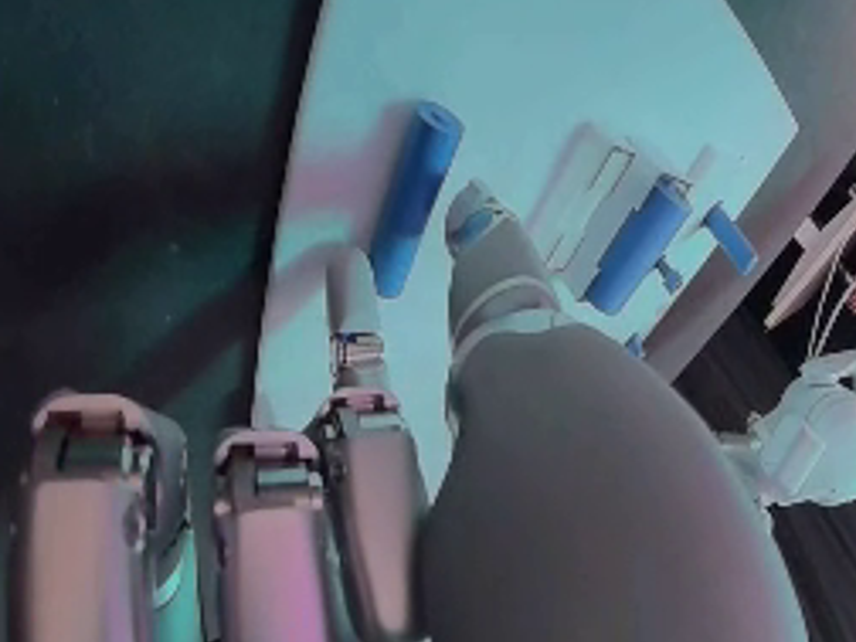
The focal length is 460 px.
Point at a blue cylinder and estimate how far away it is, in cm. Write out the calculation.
Position in the image: (643, 239)
Edges: (597, 308), (676, 189)
Apparent size = √((676 - 597)² + (308 - 189)²) = 143 px
Real size ≈ 6.0 cm
Distance = focal length × real size / apparent size = 460 × 6.0 / 143 = 19.3 cm
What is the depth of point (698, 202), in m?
0.256
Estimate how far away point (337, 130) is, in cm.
11.0
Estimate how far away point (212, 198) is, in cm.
10.6
